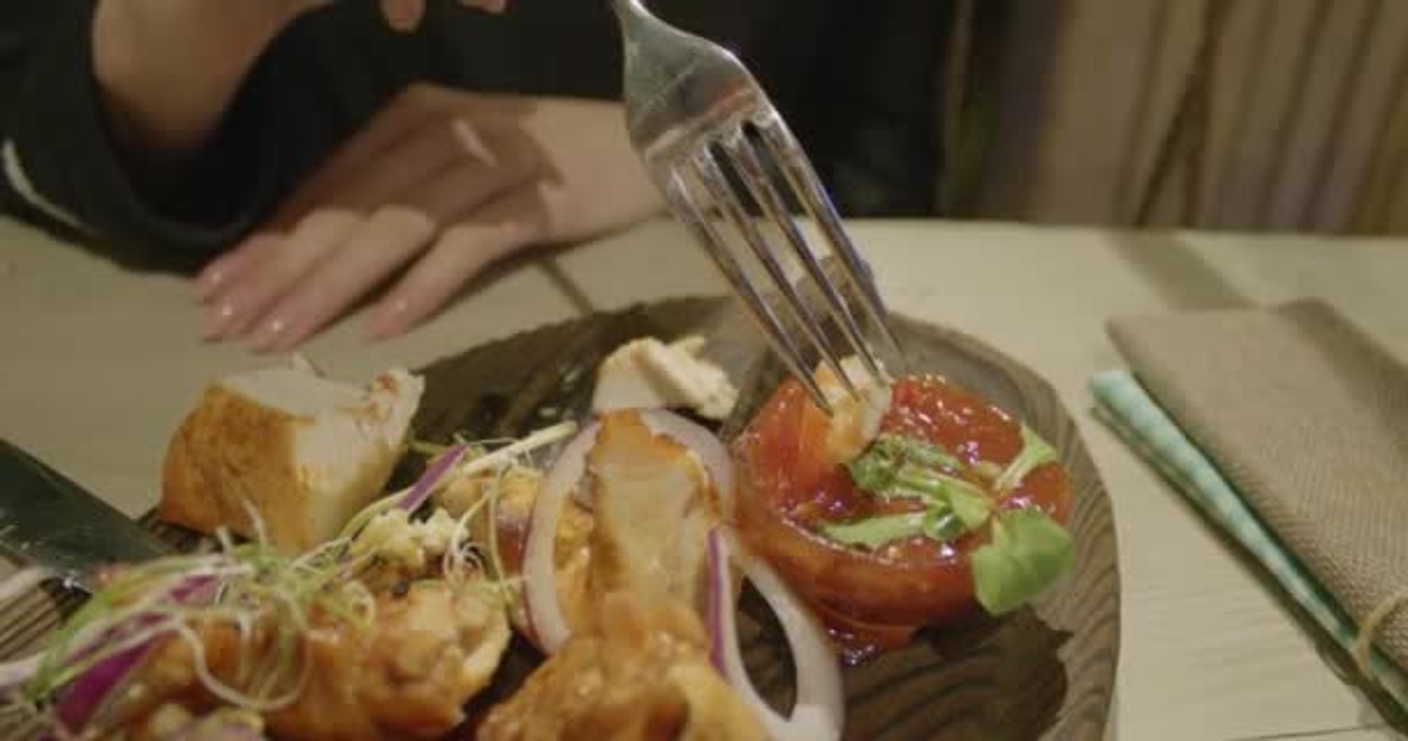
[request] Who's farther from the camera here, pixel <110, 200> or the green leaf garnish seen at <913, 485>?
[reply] pixel <110, 200>
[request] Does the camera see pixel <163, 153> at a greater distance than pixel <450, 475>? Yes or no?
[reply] Yes
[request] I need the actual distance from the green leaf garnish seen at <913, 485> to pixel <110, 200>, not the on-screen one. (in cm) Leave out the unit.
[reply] 29.4
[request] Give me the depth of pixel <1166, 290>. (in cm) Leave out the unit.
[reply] 56.9
